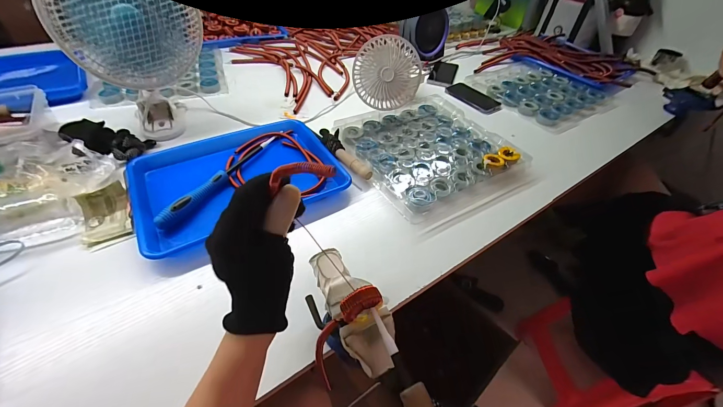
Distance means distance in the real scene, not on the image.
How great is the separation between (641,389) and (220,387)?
0.968m

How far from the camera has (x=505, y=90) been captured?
2.821ft

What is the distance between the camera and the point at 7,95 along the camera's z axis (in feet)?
1.960

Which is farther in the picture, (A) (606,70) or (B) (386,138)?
(A) (606,70)

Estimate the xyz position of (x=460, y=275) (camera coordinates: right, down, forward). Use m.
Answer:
(0.395, 0.287, 1.232)

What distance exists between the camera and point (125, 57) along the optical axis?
1.675ft

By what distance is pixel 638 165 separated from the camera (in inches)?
32.50

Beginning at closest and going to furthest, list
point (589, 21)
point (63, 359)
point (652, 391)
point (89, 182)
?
point (63, 359) < point (89, 182) < point (652, 391) < point (589, 21)

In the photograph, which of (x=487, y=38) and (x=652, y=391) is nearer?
(x=652, y=391)

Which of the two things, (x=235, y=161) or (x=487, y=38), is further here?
(x=487, y=38)

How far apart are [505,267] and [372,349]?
115.0 centimetres

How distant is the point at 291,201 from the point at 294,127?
0.435 m

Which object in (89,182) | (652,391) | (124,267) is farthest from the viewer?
(652,391)

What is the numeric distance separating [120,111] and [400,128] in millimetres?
621

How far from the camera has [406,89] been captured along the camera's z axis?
68.3 cm

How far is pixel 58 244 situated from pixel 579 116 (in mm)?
1100

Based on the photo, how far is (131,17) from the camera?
0.491 m

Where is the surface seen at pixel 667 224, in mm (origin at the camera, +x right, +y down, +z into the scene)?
(732, 49, 738)

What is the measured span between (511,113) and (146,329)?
0.870 meters

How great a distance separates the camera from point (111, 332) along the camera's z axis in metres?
0.375

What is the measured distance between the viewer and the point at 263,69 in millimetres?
915

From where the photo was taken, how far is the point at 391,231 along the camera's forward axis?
529 millimetres

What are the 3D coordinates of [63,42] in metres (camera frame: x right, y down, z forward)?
(-0.482, -0.261, 0.500)
